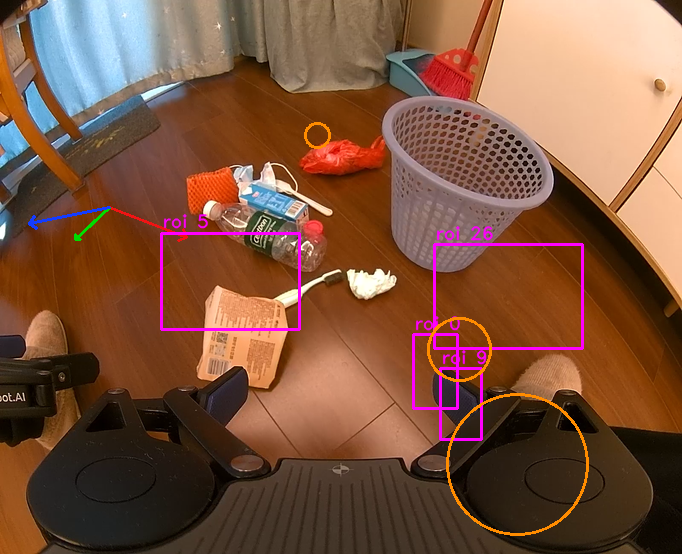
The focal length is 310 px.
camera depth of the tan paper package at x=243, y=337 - 0.379 metres.
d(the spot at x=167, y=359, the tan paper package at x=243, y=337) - 0.133 metres.
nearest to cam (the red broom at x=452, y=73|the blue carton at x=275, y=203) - The blue carton.
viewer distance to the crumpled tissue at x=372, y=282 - 0.431 metres.
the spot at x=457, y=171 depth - 0.435 metres.
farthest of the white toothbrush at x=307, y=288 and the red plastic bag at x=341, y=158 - The red plastic bag.
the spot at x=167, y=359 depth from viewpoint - 0.391 metres.
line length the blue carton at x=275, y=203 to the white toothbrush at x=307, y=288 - 0.145 metres.
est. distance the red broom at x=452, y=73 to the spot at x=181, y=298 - 0.836 metres.
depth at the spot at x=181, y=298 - 0.436 metres.
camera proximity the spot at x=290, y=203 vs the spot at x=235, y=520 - The spot at x=235, y=520.
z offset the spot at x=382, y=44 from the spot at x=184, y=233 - 0.148 metres.
